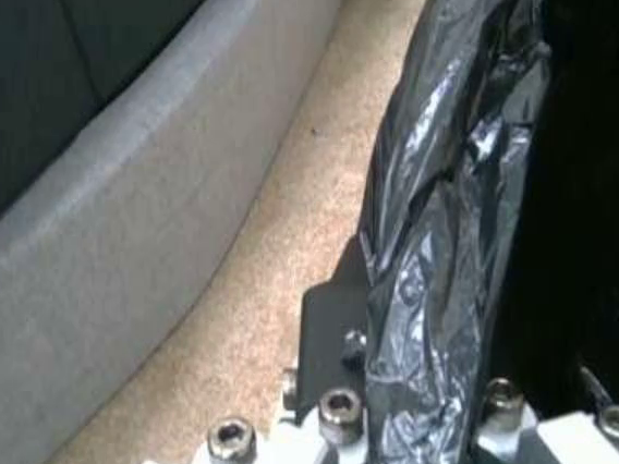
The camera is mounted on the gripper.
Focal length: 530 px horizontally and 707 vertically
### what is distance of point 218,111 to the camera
approx. 51.5 centimeters

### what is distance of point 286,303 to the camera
approx. 54.2 centimeters

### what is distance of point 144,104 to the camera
approx. 44.6 centimeters

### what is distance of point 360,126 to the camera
approx. 70.2 centimeters

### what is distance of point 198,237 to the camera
approx. 52.8 centimeters

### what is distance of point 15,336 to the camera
approx. 39.0 centimeters

